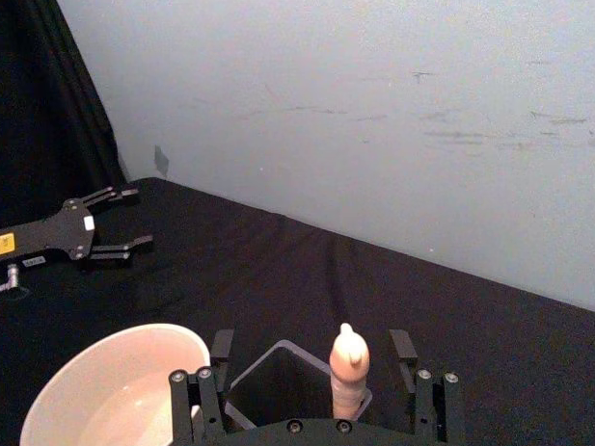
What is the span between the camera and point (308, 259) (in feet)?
1.650

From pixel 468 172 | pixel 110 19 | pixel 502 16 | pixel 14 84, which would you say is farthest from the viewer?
pixel 14 84

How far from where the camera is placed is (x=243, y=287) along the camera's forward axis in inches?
18.58

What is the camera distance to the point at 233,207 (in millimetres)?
675

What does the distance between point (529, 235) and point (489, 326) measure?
9.9 cm

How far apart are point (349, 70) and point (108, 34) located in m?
0.569

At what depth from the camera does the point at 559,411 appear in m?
0.287

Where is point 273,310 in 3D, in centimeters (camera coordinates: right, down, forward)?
(-2.7, 9.9, 42.7)

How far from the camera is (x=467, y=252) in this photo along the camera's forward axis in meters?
0.432

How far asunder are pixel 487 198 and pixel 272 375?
291 mm

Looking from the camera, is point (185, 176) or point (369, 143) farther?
point (185, 176)

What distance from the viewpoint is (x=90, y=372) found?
0.311m

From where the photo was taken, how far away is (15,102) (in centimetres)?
82.8

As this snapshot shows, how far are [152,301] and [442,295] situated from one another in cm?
34.4

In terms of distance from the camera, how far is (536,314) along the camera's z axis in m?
0.366

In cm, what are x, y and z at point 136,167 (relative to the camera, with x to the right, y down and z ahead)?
(-40.4, -14.0, 94.6)

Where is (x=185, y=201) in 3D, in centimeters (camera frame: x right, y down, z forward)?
(-21.8, -4.1, 73.7)

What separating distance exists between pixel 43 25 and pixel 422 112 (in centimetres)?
85.6

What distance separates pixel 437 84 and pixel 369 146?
0.109m

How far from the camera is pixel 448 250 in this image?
1.471 feet

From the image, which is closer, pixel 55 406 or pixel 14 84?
pixel 55 406

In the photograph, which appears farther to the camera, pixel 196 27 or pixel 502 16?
pixel 196 27

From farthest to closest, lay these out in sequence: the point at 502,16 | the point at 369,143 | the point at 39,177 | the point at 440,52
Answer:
the point at 39,177 → the point at 369,143 → the point at 440,52 → the point at 502,16
